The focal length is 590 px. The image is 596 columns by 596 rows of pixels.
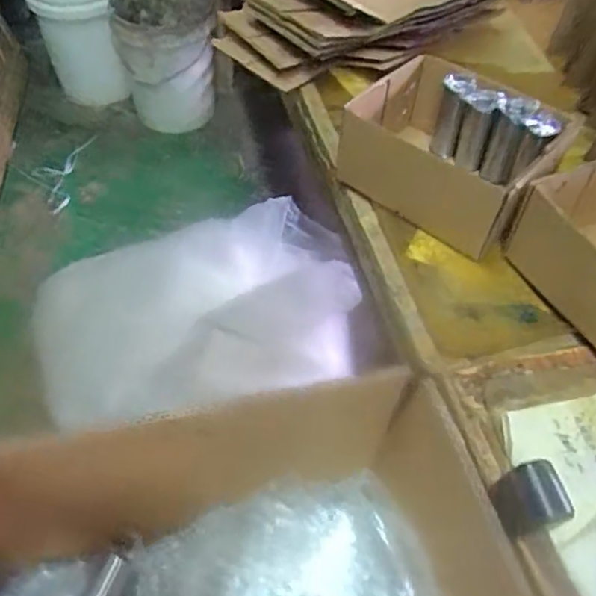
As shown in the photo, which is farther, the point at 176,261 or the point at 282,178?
the point at 282,178

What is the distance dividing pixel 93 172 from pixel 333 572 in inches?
68.86

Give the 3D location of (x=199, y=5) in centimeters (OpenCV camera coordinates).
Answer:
(-31.2, -92.8, 187.7)

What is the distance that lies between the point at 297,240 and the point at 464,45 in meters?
0.786

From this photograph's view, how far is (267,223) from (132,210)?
0.561 m

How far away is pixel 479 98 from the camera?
0.647 m

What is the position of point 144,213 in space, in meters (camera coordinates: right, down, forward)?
(-0.480, -0.263, 1.837)

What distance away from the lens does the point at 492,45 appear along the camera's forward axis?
875 millimetres

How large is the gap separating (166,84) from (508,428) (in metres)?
1.787

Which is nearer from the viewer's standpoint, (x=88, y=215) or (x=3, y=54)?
(x=88, y=215)

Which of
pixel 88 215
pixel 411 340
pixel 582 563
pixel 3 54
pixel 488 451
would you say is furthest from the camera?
pixel 3 54

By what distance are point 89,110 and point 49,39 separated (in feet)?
0.881

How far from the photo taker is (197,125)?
7.031 feet

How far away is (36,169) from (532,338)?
1832 mm

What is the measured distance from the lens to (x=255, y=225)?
1.516 meters

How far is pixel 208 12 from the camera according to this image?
73.13 inches

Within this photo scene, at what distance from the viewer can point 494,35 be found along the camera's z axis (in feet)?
2.898

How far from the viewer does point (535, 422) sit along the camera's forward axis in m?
0.501

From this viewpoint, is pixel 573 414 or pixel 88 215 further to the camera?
pixel 88 215

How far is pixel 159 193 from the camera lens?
1.946 m

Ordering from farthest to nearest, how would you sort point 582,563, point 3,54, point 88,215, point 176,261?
1. point 3,54
2. point 88,215
3. point 176,261
4. point 582,563

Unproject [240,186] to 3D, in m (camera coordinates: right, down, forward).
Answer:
(-0.192, -0.374, 1.978)

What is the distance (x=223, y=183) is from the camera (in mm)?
2019
